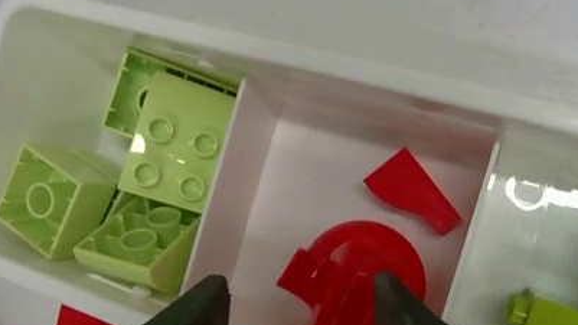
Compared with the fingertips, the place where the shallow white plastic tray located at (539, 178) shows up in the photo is higher.
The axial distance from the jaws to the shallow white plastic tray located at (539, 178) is 56mm.
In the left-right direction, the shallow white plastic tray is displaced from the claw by 83mm right.
